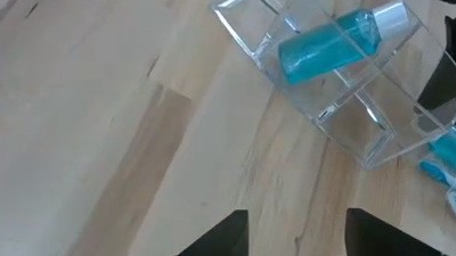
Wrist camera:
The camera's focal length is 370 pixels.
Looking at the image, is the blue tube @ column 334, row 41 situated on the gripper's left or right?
right
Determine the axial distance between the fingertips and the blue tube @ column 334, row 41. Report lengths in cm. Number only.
16.1
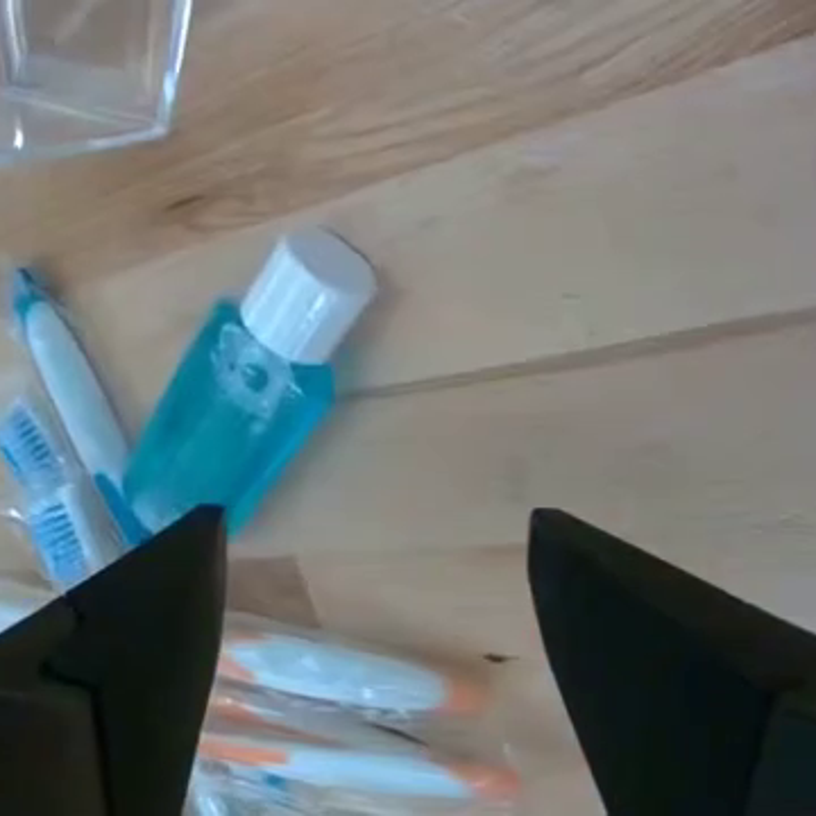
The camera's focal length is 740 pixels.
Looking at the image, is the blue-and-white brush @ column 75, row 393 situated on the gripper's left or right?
left
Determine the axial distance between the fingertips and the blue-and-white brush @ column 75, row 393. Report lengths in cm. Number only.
10.1
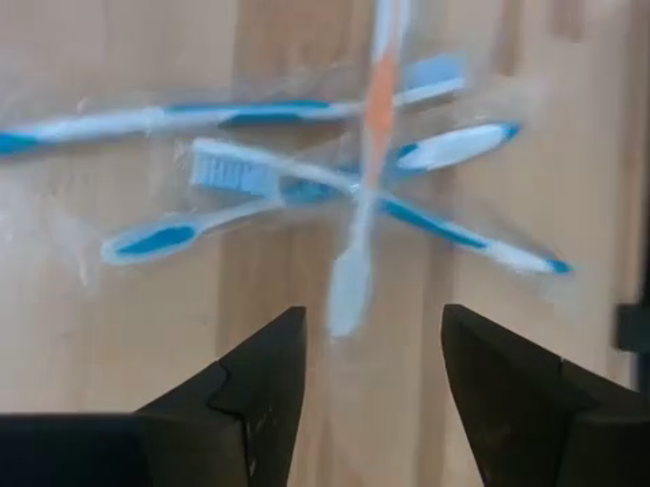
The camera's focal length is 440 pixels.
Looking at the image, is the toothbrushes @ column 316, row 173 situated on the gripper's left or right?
left
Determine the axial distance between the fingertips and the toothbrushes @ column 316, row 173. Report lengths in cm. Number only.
7.0
